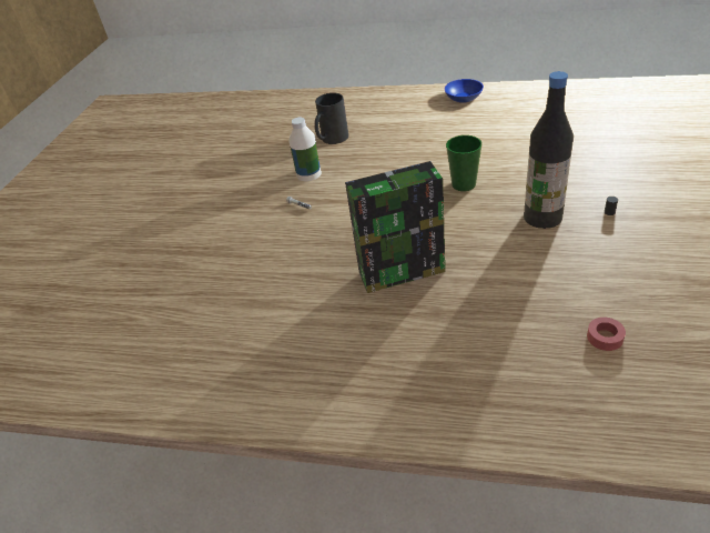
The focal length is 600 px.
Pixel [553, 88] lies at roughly 3.3 ft from the camera.
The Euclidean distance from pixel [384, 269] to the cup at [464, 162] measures 1.1 ft.
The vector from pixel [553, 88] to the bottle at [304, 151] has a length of 1.9 ft.
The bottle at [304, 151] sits 4.5 ft from the camera.
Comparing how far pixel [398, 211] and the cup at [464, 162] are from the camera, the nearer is pixel [398, 211].
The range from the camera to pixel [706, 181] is 4.0 ft.
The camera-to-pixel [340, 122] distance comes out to 4.9 ft.
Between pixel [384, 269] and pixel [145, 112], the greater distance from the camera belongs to pixel [145, 112].
